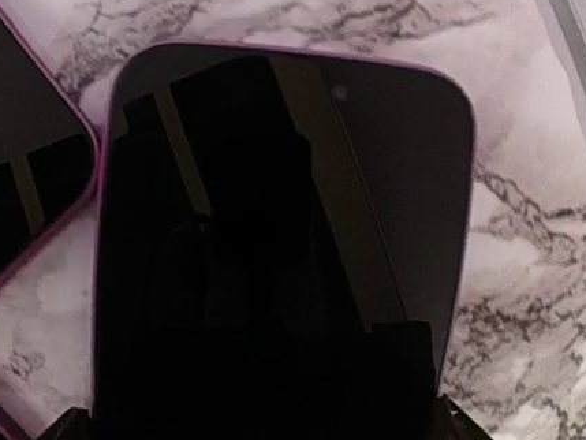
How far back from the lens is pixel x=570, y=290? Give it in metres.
~0.10 metres
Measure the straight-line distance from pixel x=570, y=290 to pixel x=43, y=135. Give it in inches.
~5 inches
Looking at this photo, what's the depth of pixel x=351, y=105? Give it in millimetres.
~86 millimetres
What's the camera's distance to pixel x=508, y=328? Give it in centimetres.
~10 centimetres
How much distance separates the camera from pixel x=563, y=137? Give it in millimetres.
~101 millimetres
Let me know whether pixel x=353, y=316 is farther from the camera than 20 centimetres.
no
